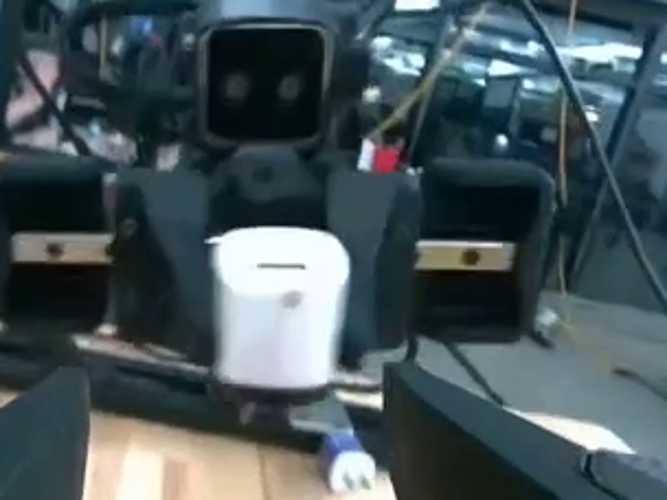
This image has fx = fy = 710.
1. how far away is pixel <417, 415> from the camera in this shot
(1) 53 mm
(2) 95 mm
2
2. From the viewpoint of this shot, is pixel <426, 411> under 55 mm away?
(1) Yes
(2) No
2
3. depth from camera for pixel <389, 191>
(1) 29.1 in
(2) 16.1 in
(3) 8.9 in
3
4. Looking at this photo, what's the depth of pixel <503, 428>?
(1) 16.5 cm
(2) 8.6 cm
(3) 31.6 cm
2
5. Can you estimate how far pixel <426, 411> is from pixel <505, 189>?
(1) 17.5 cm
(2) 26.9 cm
1
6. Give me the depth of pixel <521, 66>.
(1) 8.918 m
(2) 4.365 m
2
